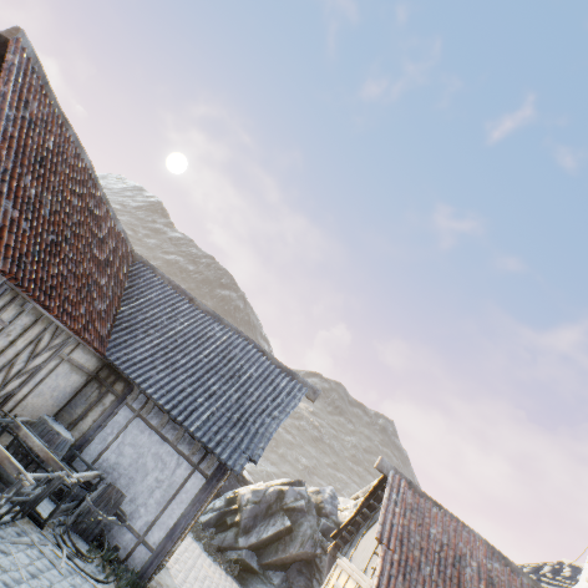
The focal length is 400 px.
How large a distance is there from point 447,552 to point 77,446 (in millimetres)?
9737

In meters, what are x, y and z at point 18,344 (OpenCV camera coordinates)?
(-4.96, 0.89, 6.91)

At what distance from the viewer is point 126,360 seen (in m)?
9.76

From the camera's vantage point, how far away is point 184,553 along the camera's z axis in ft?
44.7

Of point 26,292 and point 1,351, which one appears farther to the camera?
point 1,351

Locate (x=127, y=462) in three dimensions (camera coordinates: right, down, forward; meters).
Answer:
(-3.99, 4.00, 9.55)

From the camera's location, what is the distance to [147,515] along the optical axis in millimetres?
9194

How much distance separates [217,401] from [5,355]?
491 centimetres

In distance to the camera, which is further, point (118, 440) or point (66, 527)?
point (118, 440)

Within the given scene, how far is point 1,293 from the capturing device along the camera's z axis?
5.86m

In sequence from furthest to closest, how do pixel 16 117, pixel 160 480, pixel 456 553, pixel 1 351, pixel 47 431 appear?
pixel 456 553, pixel 160 480, pixel 47 431, pixel 1 351, pixel 16 117

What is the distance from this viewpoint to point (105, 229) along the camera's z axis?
34.2ft

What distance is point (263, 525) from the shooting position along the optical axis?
1788 centimetres

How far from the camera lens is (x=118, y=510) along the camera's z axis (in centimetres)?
885

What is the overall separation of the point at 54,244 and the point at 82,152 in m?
3.13

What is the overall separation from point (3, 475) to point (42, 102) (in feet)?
23.1

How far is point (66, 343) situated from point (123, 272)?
14.0 ft

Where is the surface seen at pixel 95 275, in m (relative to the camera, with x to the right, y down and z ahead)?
(-4.80, -0.45, 9.29)

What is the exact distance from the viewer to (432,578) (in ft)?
33.6

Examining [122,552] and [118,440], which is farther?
[118,440]

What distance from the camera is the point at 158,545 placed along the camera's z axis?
8.98m

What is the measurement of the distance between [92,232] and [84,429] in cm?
484

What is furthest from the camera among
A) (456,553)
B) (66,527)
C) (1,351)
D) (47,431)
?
(456,553)
